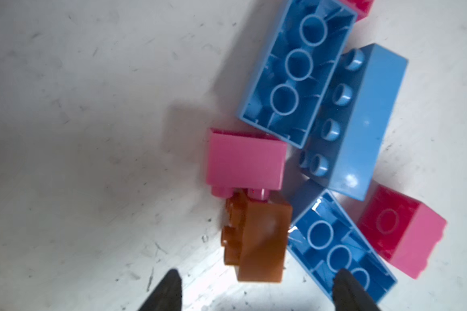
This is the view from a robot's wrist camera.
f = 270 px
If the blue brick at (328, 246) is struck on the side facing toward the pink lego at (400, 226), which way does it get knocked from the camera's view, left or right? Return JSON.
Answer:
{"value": "left"}
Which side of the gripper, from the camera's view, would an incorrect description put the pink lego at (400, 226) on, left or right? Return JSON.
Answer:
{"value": "left"}
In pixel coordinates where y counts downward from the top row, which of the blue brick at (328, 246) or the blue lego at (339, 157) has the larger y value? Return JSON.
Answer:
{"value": "the blue brick"}
